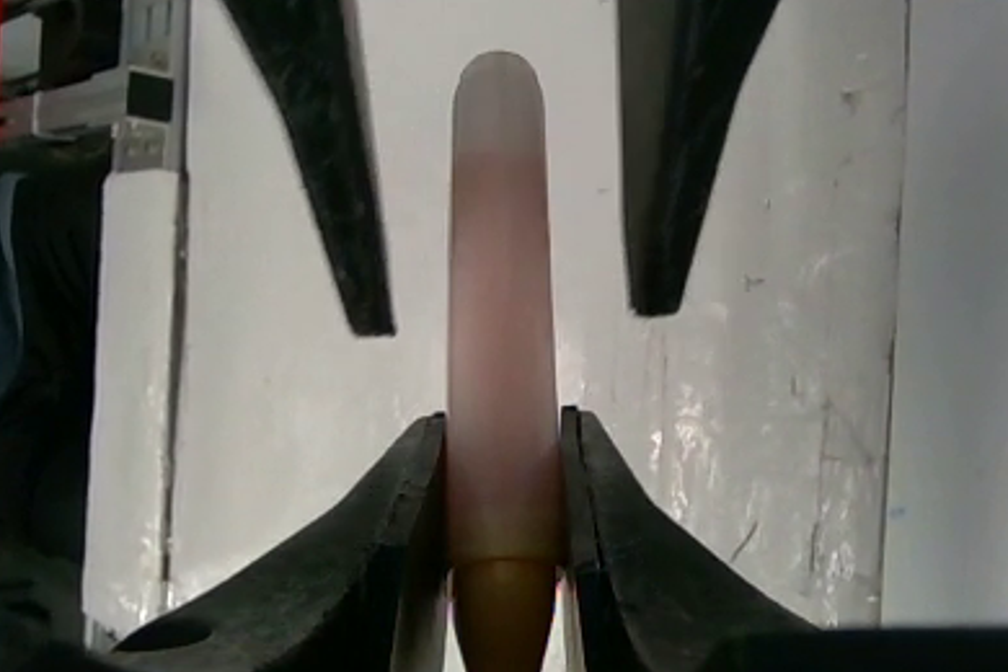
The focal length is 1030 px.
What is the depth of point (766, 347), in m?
0.353
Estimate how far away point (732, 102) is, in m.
0.133
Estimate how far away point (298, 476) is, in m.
0.544
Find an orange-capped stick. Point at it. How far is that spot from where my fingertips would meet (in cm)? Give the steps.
Where the fingertips would meet: at (509, 432), depth ≈ 14.9 cm
Orange-capped stick: at (502, 363), depth ≈ 13.2 cm
Forward = object depth - fingertip depth = 13.2 - 14.9 = -1.7 cm
Right of the fingertips ≈ 0.0 cm
Down from the fingertips ≈ -1.1 cm
Straight-line distance = √(forward² + right² + down²) = √((-1.7)² + 0.0² + (-1.1)²) = 2.0 cm
